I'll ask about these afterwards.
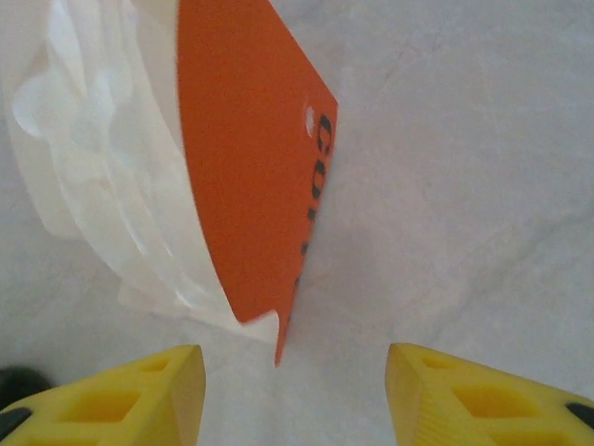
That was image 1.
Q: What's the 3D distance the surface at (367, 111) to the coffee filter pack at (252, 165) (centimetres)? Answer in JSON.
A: {"result_cm": 11.3}
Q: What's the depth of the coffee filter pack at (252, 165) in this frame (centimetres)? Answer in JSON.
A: {"result_cm": 10.7}
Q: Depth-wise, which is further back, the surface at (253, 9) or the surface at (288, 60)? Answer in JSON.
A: {"result": "surface at (288, 60)"}
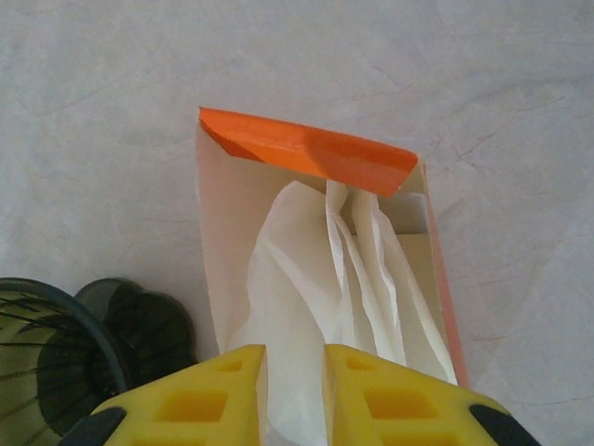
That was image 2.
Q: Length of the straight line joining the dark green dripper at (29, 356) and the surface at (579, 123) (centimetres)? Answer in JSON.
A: {"result_cm": 29.4}
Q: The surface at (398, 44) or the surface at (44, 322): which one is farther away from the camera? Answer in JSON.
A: {"result": "surface at (398, 44)"}
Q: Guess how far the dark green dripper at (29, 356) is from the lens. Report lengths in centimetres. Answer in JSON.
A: {"result_cm": 18.5}
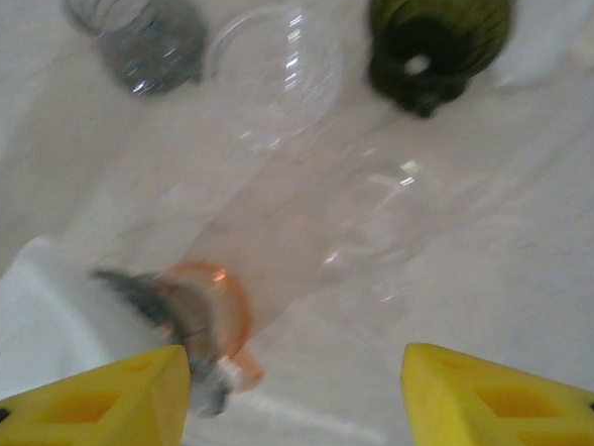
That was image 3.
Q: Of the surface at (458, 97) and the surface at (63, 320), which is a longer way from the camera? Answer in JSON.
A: {"result": "surface at (458, 97)"}
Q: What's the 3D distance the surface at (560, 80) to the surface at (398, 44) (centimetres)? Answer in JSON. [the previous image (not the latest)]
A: {"result_cm": 8.4}
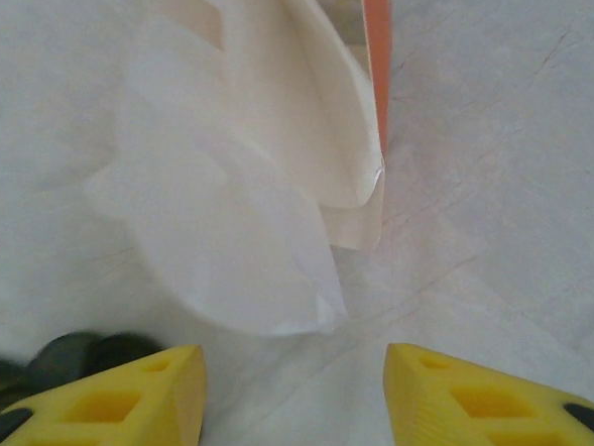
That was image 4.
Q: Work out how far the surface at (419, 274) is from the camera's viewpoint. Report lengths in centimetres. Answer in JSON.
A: {"result_cm": 19.4}
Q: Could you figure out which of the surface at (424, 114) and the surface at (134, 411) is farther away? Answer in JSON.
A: {"result": "surface at (424, 114)"}
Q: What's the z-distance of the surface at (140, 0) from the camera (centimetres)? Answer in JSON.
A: {"result_cm": 21.6}
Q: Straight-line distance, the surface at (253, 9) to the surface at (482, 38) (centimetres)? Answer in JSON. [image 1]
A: {"result_cm": 15.2}
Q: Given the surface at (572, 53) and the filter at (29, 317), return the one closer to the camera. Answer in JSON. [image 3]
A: {"result": "filter at (29, 317)"}
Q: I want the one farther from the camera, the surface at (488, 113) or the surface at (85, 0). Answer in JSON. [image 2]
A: {"result": "surface at (85, 0)"}
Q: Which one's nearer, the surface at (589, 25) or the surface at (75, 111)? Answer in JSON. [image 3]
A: {"result": "surface at (589, 25)"}
